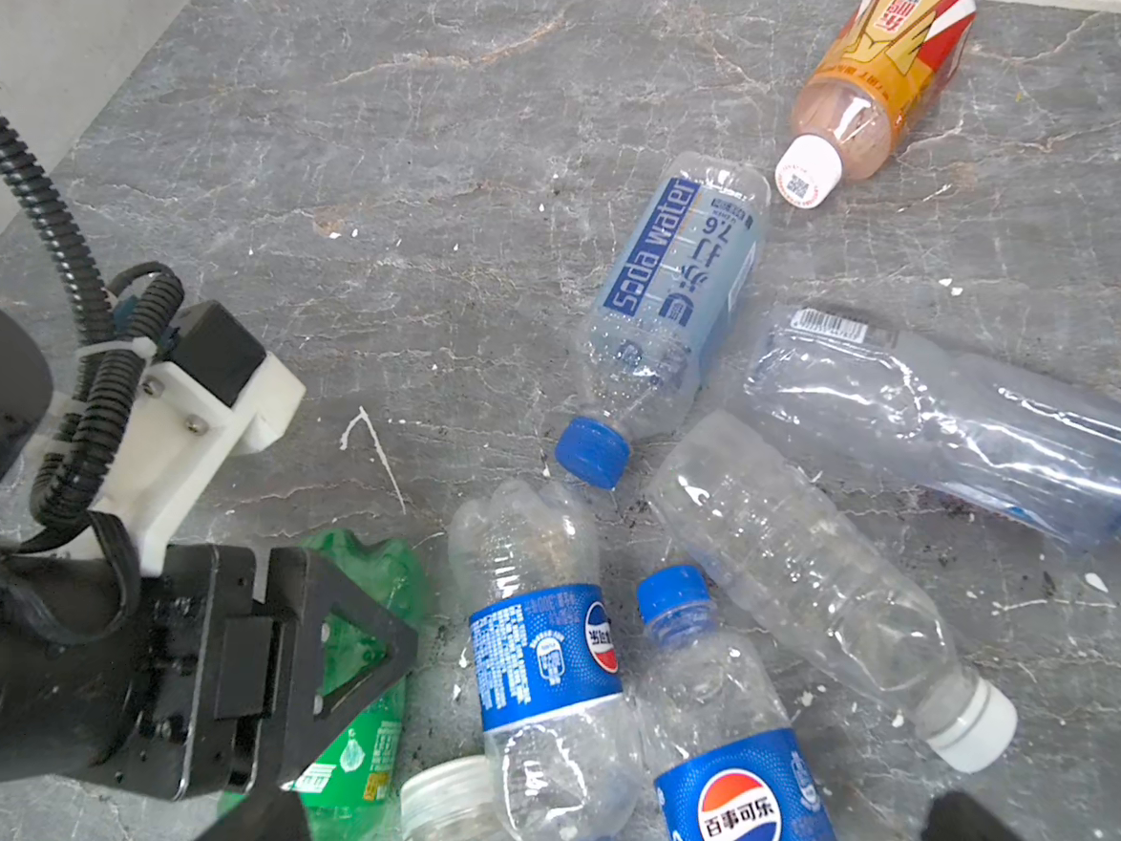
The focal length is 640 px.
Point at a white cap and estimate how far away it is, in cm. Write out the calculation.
Location: (976, 729)
Endpoints: (949, 763), (1007, 698)
Apparent size = √((1007 - 949)² + (763 - 698)²) = 87 px
Real size ≈ 3.1 cm
Depth = focal length · real size / apparent size = 640 · 3.1 / 87 = 22.8 cm
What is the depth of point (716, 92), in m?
0.413
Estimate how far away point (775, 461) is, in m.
0.254
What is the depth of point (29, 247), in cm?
45.8
